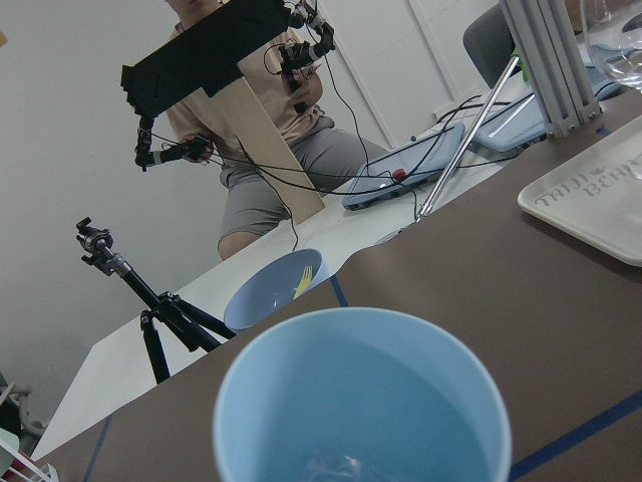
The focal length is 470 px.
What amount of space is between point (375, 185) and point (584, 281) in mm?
715

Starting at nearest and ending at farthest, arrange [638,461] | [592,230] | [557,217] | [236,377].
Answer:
[236,377]
[638,461]
[592,230]
[557,217]

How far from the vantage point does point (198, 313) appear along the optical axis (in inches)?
30.78

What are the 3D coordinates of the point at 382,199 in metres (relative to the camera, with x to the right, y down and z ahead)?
(0.140, -0.102, 1.069)

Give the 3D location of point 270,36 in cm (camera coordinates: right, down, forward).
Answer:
(-12.1, -48.9, 110.3)

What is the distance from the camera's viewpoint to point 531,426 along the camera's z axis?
0.329 m

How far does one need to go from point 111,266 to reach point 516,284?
0.563 m

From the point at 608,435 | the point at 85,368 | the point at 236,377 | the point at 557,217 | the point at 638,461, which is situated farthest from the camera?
the point at 85,368

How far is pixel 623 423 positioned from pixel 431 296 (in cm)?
23.3

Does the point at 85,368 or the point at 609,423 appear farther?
the point at 85,368

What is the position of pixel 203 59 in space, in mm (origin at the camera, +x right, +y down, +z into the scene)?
(-276, -429, 1089)

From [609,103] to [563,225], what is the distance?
284 millimetres

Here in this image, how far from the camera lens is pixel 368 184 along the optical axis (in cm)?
113.3

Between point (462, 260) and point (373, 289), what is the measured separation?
11.6 cm

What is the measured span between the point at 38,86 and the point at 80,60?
23.1 centimetres

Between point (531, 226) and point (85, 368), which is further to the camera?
point (85, 368)

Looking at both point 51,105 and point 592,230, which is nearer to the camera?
point 592,230

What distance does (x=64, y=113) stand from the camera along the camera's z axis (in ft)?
7.265

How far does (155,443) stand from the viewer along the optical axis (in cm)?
57.3

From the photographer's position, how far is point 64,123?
2.226 metres

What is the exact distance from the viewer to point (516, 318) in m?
0.417

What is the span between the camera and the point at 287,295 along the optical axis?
843 mm

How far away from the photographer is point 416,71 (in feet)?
8.138
